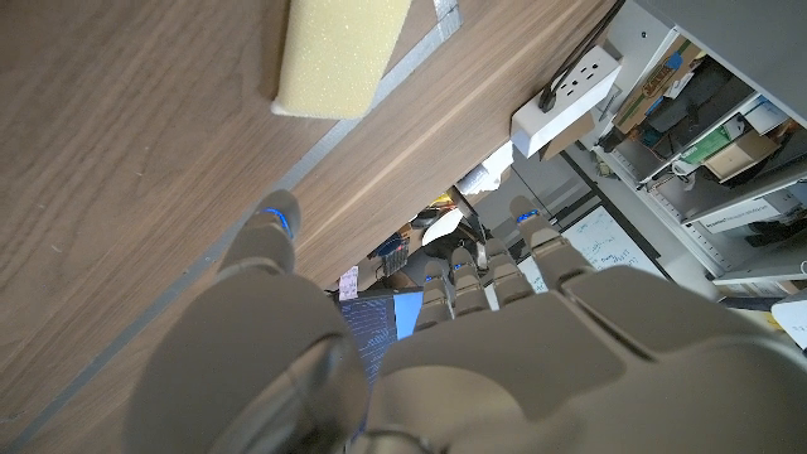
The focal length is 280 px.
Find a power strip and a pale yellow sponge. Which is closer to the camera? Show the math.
Power strip: at (536, 126), depth ~ 39.4 cm
Pale yellow sponge: at (343, 32), depth ~ 17.4 cm
Depths: 17.4 < 39.4
Closer: pale yellow sponge
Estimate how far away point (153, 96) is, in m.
0.160
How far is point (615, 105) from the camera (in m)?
1.423
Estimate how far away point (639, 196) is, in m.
1.715
